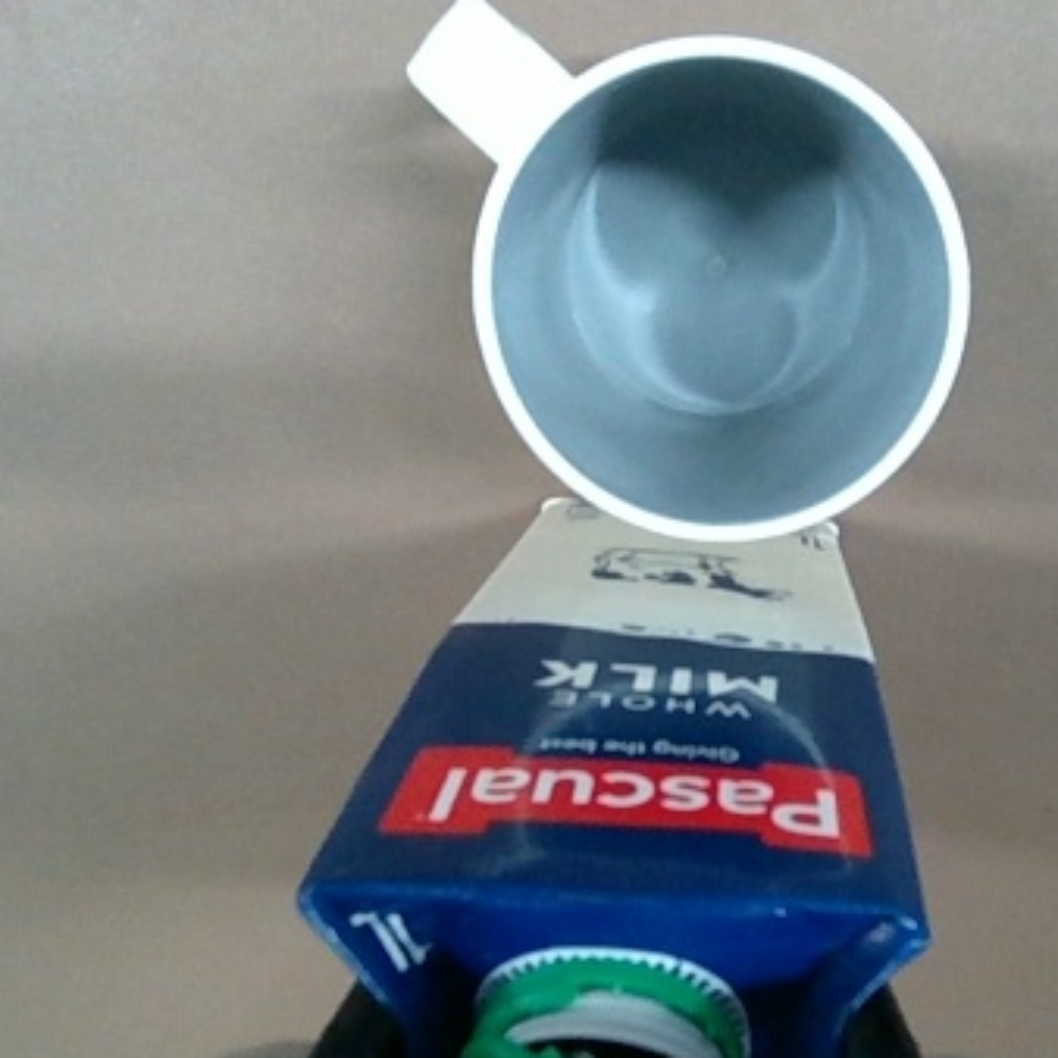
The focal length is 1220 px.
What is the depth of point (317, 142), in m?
0.281
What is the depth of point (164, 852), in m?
0.338
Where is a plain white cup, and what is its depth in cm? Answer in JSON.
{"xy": [721, 258], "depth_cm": 28.6}
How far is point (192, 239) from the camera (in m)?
0.288
